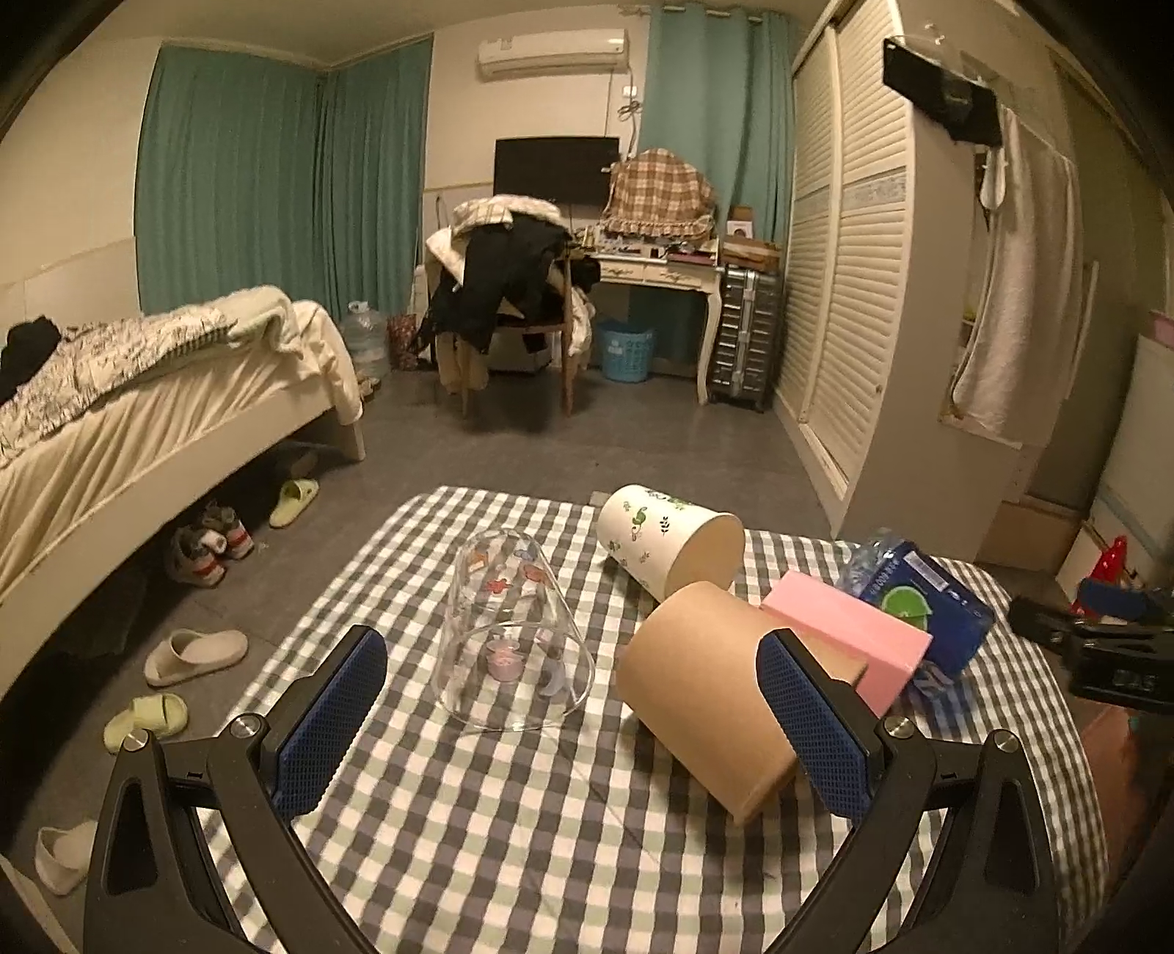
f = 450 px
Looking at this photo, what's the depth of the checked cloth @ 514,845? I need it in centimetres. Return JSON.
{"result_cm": 15.2}

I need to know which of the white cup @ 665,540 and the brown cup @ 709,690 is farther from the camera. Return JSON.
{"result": "white cup"}

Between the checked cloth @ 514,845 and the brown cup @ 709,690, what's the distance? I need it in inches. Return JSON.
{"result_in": 4.2}

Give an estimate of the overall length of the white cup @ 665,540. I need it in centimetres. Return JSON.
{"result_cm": 10.2}

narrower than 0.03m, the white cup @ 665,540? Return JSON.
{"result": false}

